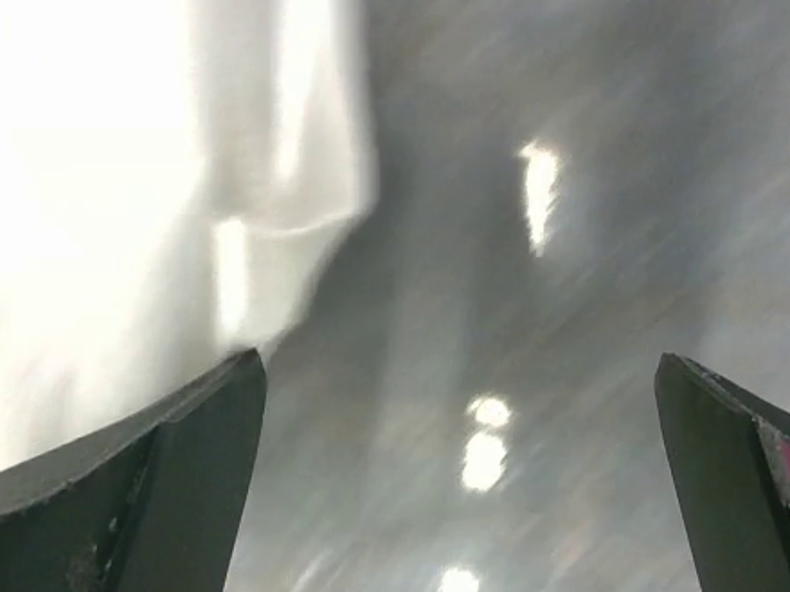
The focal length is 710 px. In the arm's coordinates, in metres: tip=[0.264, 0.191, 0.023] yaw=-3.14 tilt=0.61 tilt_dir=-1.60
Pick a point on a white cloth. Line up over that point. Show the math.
White cloth: pixel (134, 153)
Spot straight below the gripper: (458, 350)
Error right in the image ≈ -0.067 m
Error up in the image ≈ 0.046 m
Image right, in the arm's axes = (cos(yaw), sin(yaw)) = (cos(-3.14), sin(-3.14)) = (-1.000, -0.002)
Image up, in the arm's axes = (-sin(yaw), cos(yaw)) = (0.002, -1.000)
Move = error right × image right + error up × image up = -0.067 × (-1.000, -0.002) + 0.046 × (0.002, -1.000) = (0.067, -0.046) m
Goal = tip + move = (0.264, 0.191) + (0.067, -0.046) = (0.331, 0.145) m
Distance to move = √(0.067² + (-0.046)²) = 0.081 m
Lined up already (within 0.02 m)? 0.081 ≥ 0.02, so no
